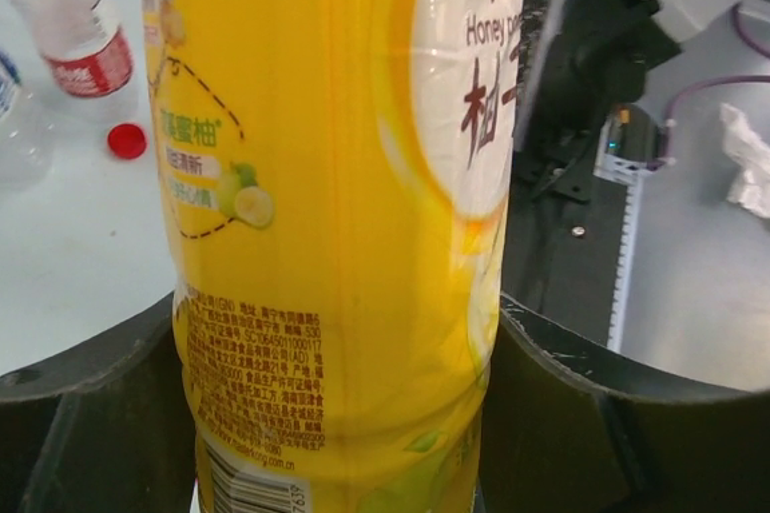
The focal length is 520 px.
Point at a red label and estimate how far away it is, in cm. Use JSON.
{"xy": [96, 75], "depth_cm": 40.5}
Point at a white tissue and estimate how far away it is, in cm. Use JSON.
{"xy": [745, 146], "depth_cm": 50.7}
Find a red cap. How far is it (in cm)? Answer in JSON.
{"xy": [126, 139], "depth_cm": 45.1}
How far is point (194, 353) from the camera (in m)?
0.086
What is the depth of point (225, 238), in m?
0.073
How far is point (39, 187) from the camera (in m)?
0.432
